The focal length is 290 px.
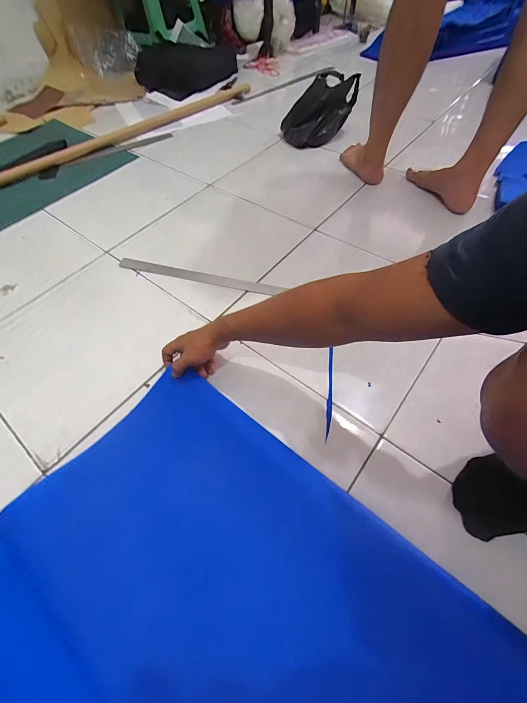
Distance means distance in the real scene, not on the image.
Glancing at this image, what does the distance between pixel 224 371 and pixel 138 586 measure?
347 mm

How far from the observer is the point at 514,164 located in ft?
2.813

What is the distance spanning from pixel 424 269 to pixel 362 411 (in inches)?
13.33

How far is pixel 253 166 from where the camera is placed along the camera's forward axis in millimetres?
945

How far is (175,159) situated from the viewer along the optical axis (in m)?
1.202

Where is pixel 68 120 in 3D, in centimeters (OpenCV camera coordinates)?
(-79.9, -94.6, 119.9)

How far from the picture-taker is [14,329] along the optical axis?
0.651 m

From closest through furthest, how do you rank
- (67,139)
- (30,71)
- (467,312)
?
(467,312) → (67,139) → (30,71)

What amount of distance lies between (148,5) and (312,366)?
1.861 meters

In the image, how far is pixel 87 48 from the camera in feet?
4.290

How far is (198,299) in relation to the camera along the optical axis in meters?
0.672

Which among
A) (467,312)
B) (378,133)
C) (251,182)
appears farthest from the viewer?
(251,182)

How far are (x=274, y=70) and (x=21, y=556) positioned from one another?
2038 mm

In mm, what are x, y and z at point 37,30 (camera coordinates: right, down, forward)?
(-966, -1368, 1250)

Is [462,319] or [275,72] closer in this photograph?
[462,319]

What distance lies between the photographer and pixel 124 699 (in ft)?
1.105

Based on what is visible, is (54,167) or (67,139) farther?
(67,139)

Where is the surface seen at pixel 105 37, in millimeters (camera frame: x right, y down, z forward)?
(-745, -1477, 1385)

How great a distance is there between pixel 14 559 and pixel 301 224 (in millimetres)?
884

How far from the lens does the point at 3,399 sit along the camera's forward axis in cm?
56.2

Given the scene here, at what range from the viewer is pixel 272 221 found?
879mm

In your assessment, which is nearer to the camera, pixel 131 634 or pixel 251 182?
pixel 131 634

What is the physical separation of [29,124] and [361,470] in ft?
5.883
